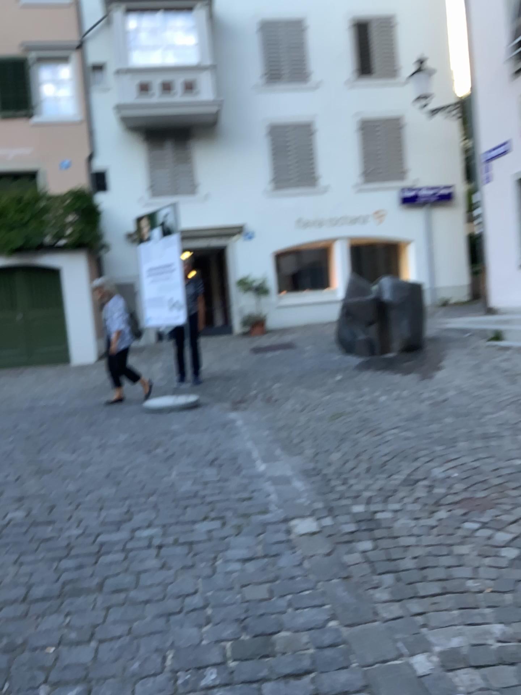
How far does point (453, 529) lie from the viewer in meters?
2.74

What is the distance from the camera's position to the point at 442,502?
3.06 metres

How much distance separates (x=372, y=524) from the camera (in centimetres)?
290

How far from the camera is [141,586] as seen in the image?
98.1 inches

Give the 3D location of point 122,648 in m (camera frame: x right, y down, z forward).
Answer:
(-0.49, 1.10, 2.08)

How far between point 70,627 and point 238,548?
2.73ft

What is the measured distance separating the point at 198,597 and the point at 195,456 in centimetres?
192

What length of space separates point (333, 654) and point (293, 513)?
1193 millimetres

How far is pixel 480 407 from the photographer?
4773mm

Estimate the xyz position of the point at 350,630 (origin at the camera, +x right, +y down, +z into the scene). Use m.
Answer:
(0.32, 1.03, 2.07)

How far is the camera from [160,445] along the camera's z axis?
4586 mm

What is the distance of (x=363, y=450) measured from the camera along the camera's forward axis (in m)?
4.07

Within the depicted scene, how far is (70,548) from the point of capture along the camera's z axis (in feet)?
9.56

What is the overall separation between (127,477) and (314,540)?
159cm

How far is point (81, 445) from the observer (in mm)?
4738

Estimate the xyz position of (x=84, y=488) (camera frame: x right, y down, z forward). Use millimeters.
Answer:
(-1124, 954, 3738)
